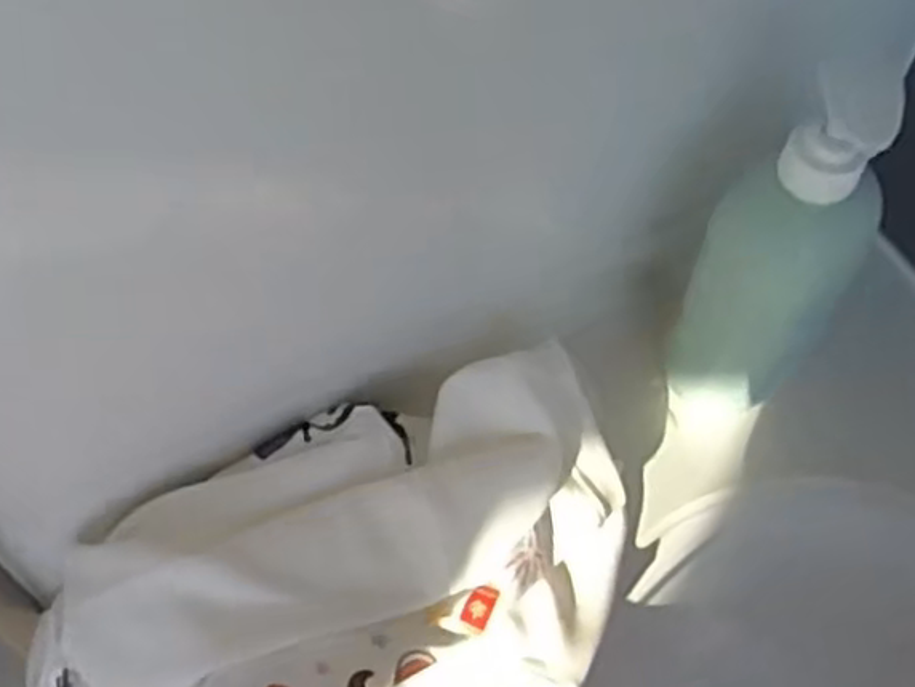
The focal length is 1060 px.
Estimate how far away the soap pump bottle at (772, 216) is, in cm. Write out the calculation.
Opposite edges: (883, 65), (686, 409)
Physical span ≈ 19.8 cm
Apparent span = √((883 − 686)² + (409 − 65)²) = 396 px
Depth = focal length × physical span ÷ apparent span = 1060 × 19.8 ÷ 396 = 53.0 cm
